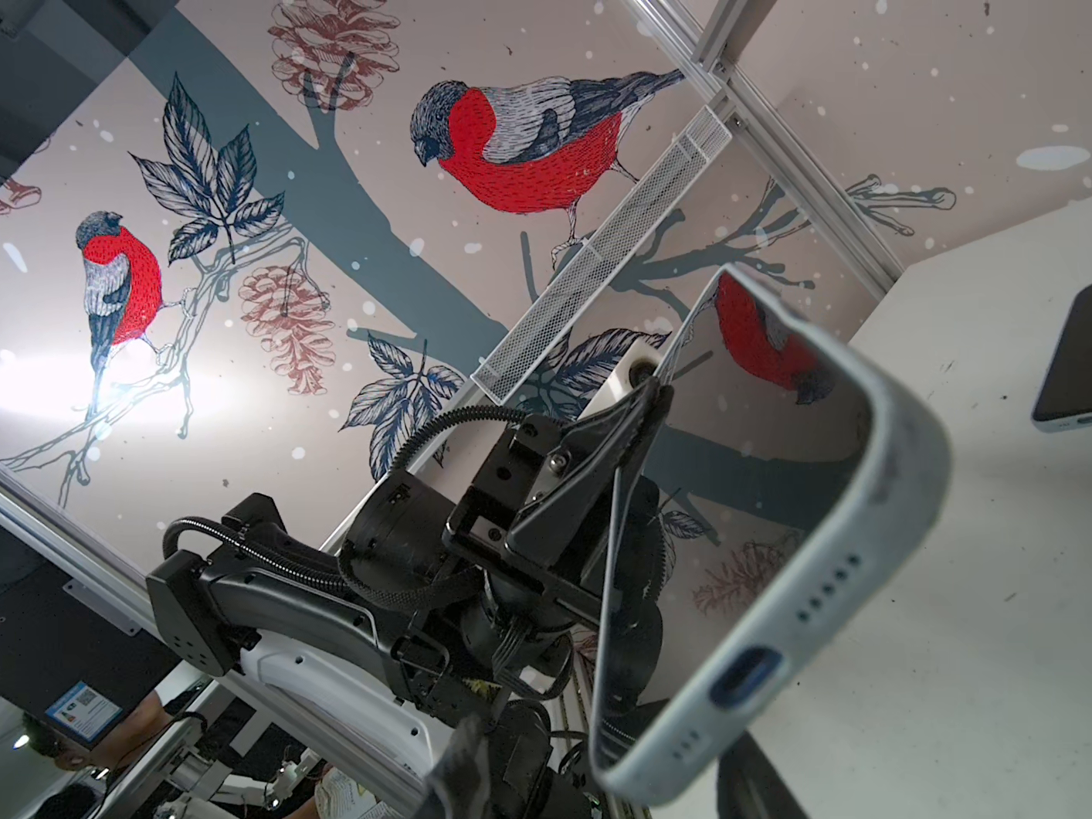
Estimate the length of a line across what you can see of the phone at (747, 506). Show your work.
Physical size ≈ 7.4 cm
Endpoints: (591, 724), (857, 353)
Size in the image = sqrt((857 - 591)^2 + (724 - 353)^2) = 457 px
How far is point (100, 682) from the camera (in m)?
0.74
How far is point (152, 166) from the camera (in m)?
0.67
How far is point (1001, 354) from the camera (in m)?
0.48
